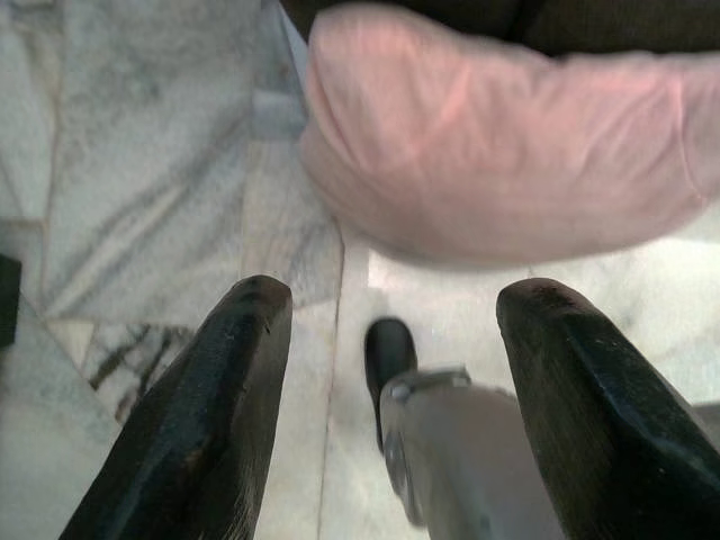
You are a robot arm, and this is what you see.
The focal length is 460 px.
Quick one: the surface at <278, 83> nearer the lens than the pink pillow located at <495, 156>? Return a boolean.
False

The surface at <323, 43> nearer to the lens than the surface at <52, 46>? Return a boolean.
True

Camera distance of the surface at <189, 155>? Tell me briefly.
Close to 67.2 centimetres.

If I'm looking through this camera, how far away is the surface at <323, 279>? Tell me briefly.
65.3 centimetres from the camera.

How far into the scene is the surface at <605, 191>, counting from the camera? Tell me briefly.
The depth is 36.6 centimetres.

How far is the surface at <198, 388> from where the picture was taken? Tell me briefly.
6.1 centimetres.

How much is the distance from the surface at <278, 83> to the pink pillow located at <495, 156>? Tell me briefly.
They're about 44.1 centimetres apart.

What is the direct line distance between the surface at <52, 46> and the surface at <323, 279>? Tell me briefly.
55.4 centimetres or so.

